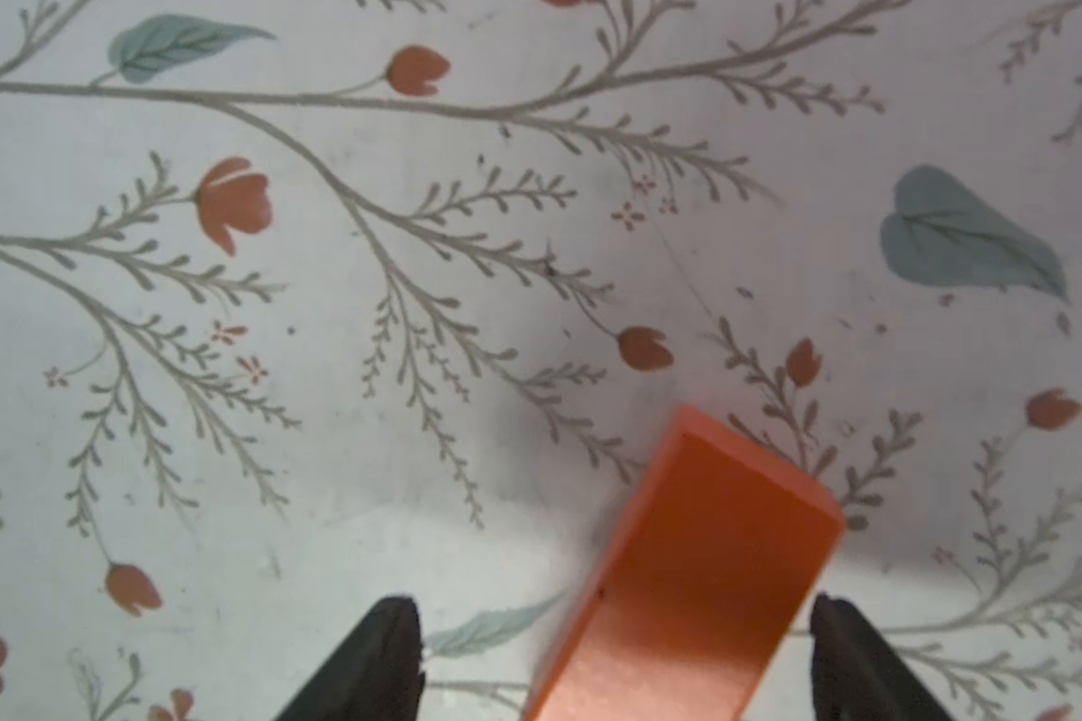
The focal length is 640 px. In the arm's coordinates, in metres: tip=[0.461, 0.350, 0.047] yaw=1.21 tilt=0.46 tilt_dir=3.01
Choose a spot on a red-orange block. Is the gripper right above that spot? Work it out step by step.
Red-orange block: at (732, 528)
Where the gripper would land: (616, 603)
Error right in the picture ≈ 0.018 m
Error up in the picture ≈ 0.012 m
Picture right, in the arm's axes = (cos(yaw), sin(yaw)) = (cos(1.21), sin(1.21)) = (0.353, 0.936)
Picture up, in the arm's axes = (-sin(yaw), cos(yaw)) = (-0.936, 0.353)
Move = error right × picture right + error up × picture up = 0.018 × (0.353, 0.936) + 0.012 × (-0.936, 0.353) = (-0.005, 0.021) m
Target = tip + move = (0.461, 0.350) + (-0.005, 0.021) = (0.456, 0.371) m
Distance to move = √((-0.005)² + 0.021²) = 0.022 m
Lined up (within 0.02 m)? 0.022 ≥ 0.02, so no
